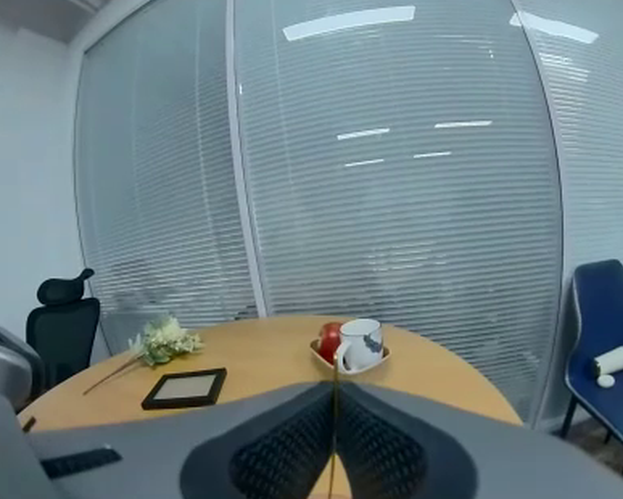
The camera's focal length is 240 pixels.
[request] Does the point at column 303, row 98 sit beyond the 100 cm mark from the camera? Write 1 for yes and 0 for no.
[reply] 0
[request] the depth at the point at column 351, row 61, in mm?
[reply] 697 mm
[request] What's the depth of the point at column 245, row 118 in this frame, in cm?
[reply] 80.7 cm
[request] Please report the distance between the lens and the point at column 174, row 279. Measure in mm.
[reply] 964 mm
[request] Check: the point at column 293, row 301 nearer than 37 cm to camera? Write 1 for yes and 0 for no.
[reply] 0
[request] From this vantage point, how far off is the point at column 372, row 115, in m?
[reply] 0.705 m
